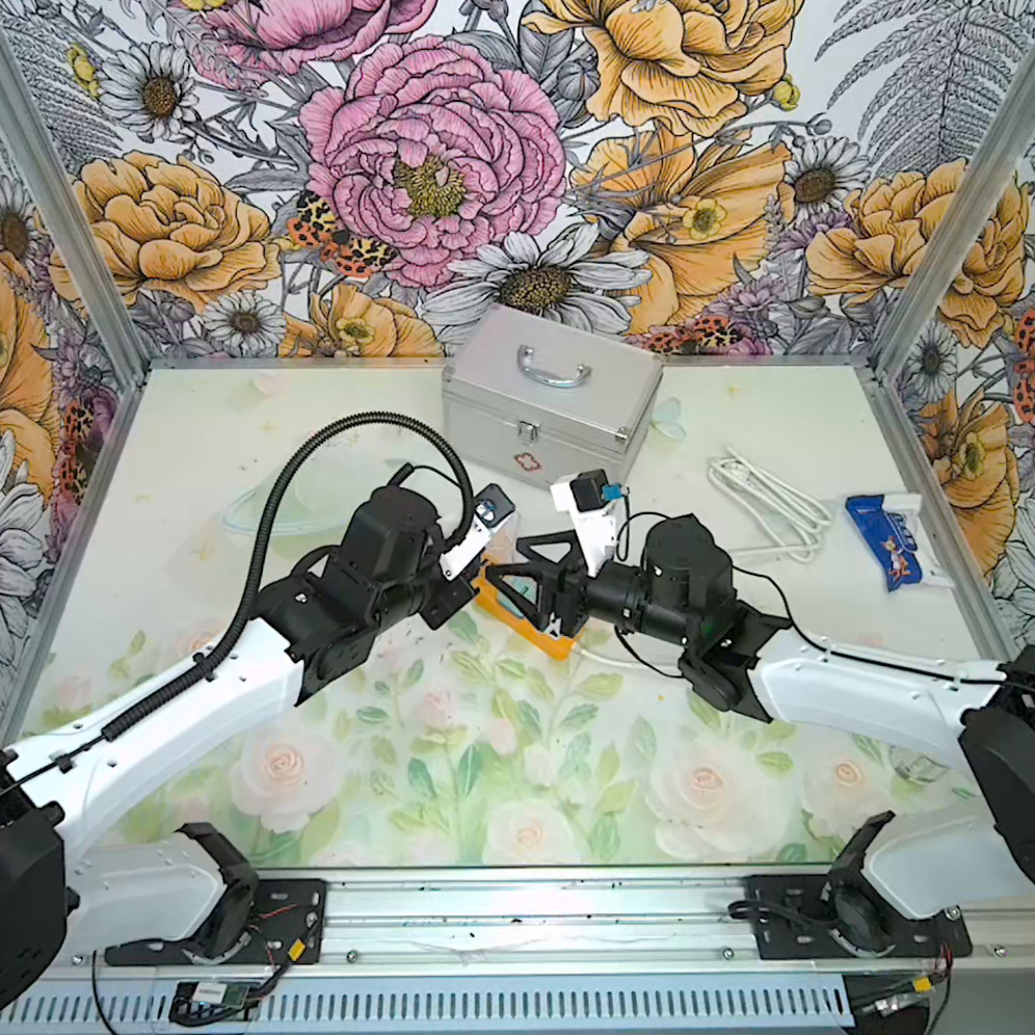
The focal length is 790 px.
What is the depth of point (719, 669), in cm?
64.8
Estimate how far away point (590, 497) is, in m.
0.714
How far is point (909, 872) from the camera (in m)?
0.604
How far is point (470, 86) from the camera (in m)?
0.938
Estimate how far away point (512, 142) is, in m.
0.991
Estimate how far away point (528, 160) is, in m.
1.015
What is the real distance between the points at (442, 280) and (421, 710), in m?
0.599
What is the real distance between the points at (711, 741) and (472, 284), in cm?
68.6
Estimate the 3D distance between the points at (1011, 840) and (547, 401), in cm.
62.6
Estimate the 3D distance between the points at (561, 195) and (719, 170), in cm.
20.5
